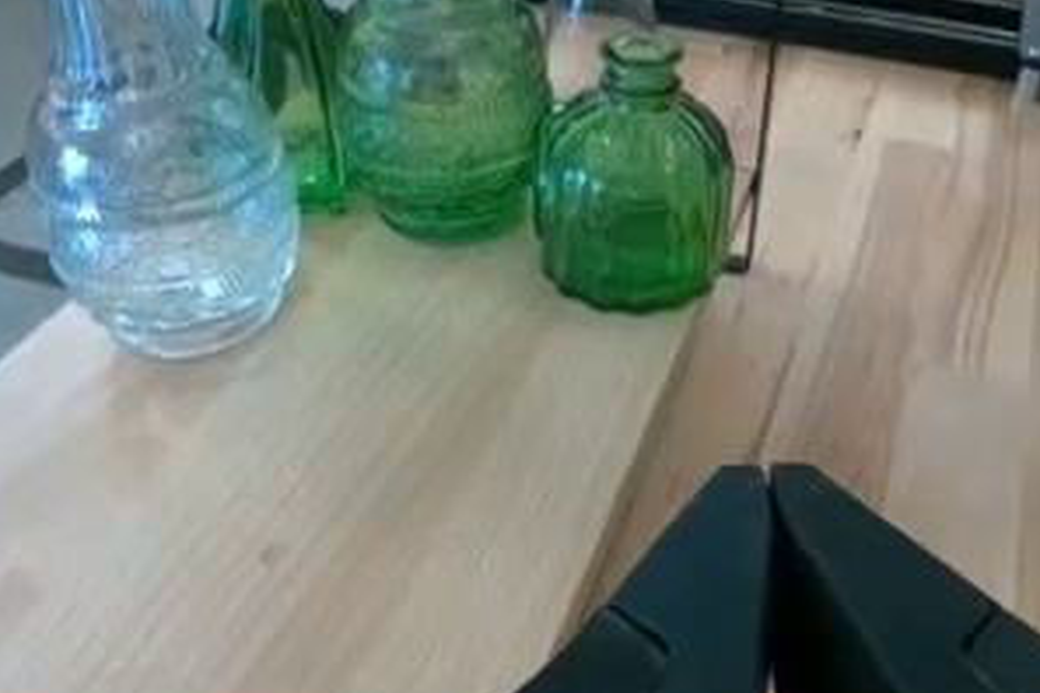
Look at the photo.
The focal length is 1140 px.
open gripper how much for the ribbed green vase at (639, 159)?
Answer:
roughly 0.063m
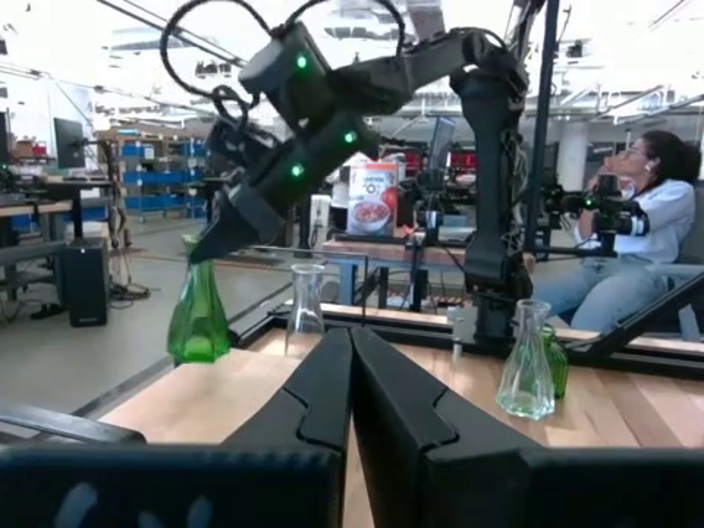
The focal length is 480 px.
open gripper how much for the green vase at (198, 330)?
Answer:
roughly 0.053m
